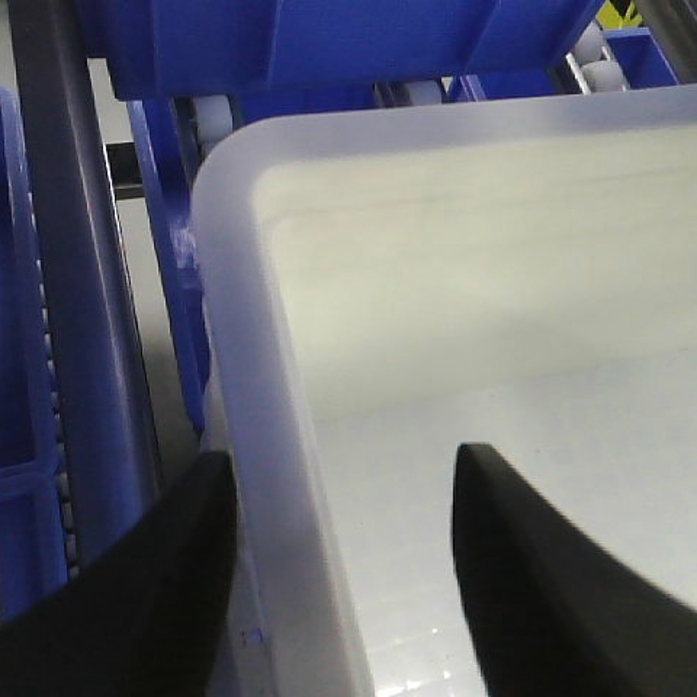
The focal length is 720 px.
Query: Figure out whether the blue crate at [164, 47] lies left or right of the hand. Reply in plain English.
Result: Left, as far as I can tell.
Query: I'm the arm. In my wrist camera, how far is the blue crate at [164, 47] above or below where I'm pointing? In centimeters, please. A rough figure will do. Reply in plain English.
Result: 6 cm up in the wrist view.
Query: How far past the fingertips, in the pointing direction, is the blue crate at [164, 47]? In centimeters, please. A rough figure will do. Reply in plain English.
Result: 34 cm forward.
